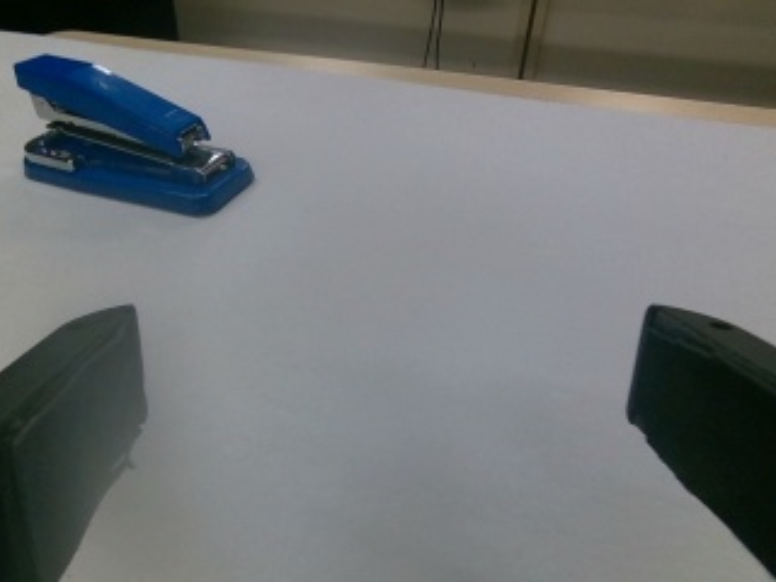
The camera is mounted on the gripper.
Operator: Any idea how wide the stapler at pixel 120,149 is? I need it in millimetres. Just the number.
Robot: 57
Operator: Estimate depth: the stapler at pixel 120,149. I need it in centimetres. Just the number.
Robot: 28
